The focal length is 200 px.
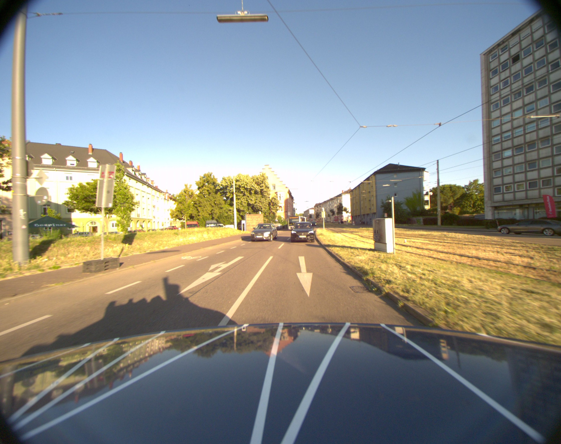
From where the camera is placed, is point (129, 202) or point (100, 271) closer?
point (100, 271)

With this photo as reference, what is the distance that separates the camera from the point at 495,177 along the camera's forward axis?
114 ft

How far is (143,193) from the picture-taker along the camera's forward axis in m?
53.1

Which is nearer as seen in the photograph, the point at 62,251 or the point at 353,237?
the point at 62,251

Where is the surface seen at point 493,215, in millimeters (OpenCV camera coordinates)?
(38446, -1603, 35736)

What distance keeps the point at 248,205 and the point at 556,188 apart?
174 ft

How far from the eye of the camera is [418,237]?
62.0 feet

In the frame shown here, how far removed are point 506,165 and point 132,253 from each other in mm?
52305

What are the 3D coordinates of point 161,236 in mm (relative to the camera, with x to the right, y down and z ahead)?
(-8675, 912, 14215)

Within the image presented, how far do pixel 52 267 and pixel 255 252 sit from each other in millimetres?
7935

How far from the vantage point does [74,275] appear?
628 cm

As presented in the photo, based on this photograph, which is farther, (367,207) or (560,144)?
(367,207)

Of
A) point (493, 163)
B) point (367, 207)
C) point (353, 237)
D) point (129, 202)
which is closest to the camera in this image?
point (129, 202)

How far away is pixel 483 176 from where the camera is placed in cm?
3705

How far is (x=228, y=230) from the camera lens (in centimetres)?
2703

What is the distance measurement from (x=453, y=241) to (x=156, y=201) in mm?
70912

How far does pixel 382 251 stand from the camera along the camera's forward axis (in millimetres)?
8903

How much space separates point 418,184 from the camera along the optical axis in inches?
2188

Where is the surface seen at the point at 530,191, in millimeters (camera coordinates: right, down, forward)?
(38368, -5065, 30349)

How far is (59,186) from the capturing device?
3954cm

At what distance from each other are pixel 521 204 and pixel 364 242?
35356 mm

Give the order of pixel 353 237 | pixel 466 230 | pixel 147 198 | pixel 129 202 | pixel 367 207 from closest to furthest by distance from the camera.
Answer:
pixel 129 202 → pixel 353 237 → pixel 466 230 → pixel 147 198 → pixel 367 207

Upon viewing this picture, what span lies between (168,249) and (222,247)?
10.9ft
